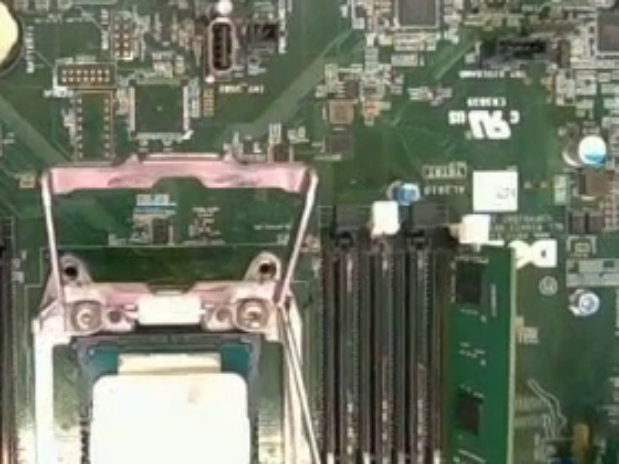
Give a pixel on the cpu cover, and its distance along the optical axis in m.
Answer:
(113, 177), 0.237 m

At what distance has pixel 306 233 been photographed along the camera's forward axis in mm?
253

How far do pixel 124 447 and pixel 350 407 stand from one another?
65 millimetres

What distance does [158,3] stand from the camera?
24.3 cm

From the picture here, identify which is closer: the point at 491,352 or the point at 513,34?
the point at 491,352

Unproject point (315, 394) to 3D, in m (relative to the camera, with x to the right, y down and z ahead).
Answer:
(0.001, 0.046, 0.255)

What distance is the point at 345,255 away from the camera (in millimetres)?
252

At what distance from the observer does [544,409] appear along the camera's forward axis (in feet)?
0.888

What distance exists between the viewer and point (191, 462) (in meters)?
0.241

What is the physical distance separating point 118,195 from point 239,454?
7.9 cm

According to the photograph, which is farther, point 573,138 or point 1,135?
point 573,138

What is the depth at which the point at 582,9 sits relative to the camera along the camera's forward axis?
0.269 meters

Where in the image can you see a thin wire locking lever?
[306,412]

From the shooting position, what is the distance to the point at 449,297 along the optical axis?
25.4 centimetres

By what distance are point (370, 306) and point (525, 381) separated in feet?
0.170

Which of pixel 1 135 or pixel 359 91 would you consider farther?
pixel 359 91

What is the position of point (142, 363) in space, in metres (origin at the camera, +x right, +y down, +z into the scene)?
(-0.046, 0.036, 0.238)

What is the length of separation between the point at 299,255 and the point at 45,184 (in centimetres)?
7.4

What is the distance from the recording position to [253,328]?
0.801 ft
